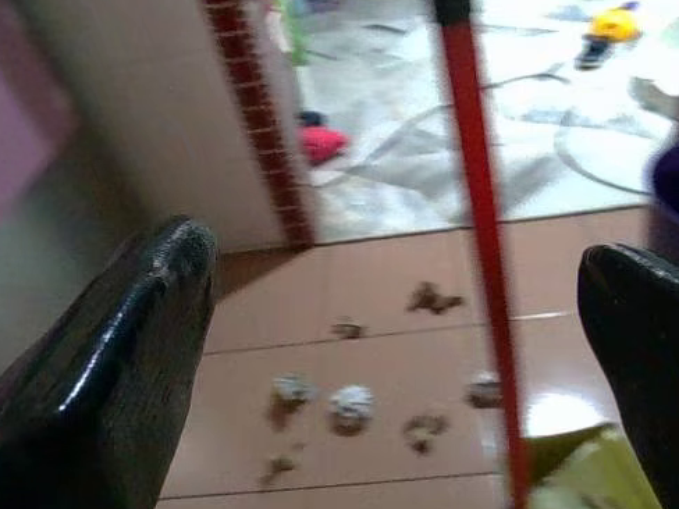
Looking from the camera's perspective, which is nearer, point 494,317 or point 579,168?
point 494,317

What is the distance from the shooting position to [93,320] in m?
0.068

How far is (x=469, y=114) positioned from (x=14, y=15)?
2.853 feet

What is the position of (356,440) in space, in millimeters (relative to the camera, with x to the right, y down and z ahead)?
(29, 298, 928)

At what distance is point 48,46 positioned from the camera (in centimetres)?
98.9

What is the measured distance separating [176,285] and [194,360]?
1.8 centimetres

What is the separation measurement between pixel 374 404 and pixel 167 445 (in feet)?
2.999

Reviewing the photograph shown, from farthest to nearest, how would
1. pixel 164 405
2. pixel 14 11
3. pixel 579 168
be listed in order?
pixel 579 168 > pixel 14 11 > pixel 164 405

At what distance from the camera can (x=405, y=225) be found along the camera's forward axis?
125.5cm

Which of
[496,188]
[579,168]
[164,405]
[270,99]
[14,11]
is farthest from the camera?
[579,168]

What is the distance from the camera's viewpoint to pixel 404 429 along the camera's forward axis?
36.36 inches

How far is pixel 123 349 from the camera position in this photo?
66 mm

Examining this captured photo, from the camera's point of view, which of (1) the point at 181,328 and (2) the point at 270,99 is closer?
(1) the point at 181,328

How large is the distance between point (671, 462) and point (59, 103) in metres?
1.047

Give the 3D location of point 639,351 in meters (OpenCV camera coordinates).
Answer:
(0.044, 0.014, 0.082)

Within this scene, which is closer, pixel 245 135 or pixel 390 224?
pixel 245 135

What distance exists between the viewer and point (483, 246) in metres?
0.367

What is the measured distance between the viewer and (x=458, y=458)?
2.872 feet

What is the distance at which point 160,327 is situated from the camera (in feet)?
0.244

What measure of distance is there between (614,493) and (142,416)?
88.3cm

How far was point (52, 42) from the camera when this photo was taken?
99.1 centimetres

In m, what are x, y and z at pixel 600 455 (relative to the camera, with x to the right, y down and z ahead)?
(0.381, 0.293, 0.824)

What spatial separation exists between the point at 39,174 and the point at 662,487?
0.974 m
